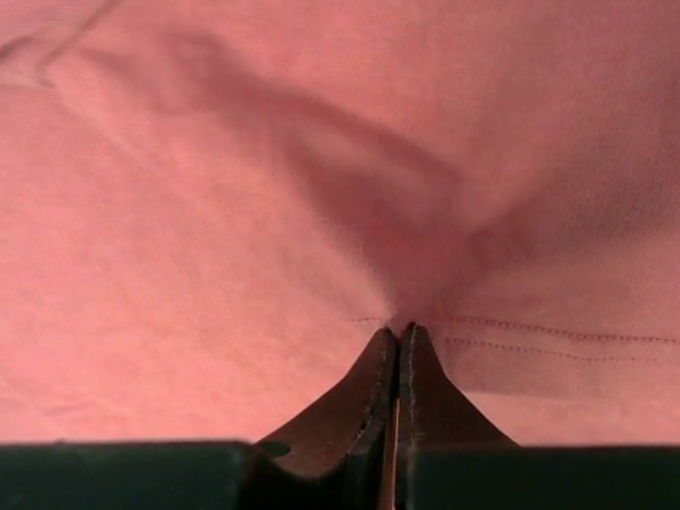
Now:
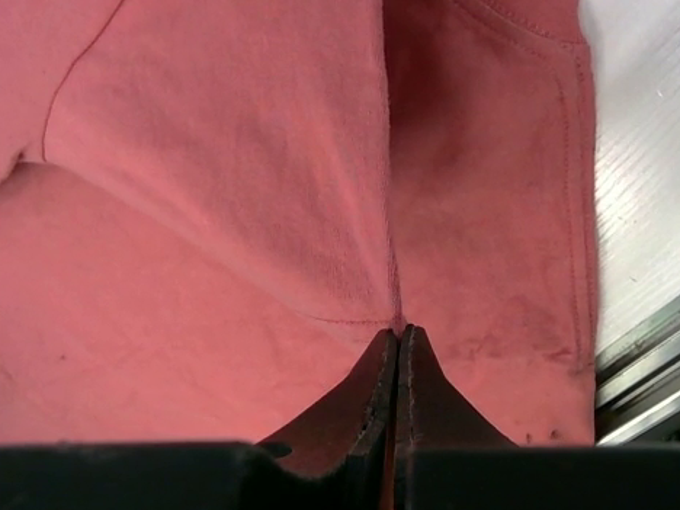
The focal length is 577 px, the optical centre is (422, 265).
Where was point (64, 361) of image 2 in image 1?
out of view
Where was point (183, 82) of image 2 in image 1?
[308, 155]
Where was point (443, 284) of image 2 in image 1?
hidden
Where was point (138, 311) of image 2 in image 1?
[110, 361]
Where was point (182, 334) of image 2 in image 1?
[167, 403]
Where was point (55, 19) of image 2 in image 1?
out of view
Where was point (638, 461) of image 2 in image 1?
on the gripper
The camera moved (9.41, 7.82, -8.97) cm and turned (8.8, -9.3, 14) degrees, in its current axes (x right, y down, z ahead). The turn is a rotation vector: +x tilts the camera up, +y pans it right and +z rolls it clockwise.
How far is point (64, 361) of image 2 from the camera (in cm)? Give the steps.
Match in image 1: out of view, so can't triangulate
Estimated depth ≈ 38.2 cm
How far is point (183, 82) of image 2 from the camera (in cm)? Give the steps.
Match in image 1: (308, 155)
Lens distortion: small
With the camera's turn undone = (308, 155) rotated by (-8.8, 9.3, -14) degrees = (392, 264)
Parallax in x = 392 − 183 = 209 px
Pixels from centre = 392 − 422 = -30 px
Depth = (focal length × move right − pixels from centre × move ahead) ÷ parallax = (577 × 9.41 − (-30) × (-8.97)) ÷ 209 = (5429.57 − 269.1) ÷ 209 = 5160.47 ÷ 209 = 24.7 cm
